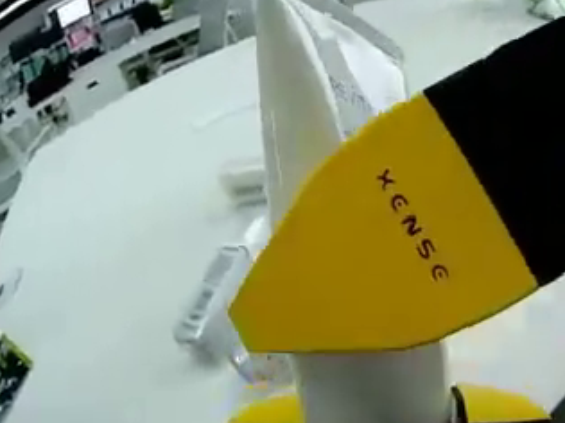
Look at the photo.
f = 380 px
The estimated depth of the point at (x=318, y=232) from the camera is 5.0 cm.
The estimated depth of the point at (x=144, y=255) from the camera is 37.1 cm.
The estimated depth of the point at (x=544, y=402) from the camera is 14.9 cm.
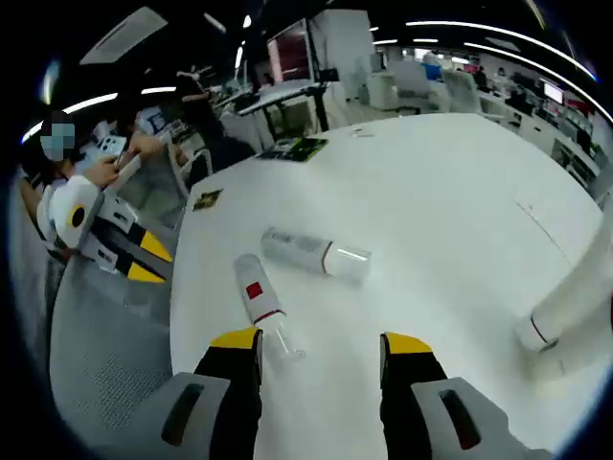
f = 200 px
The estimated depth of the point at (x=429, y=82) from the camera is 160.1 cm.
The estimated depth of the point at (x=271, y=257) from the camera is 23.8 cm.
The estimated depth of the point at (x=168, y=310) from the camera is 21.8 cm.
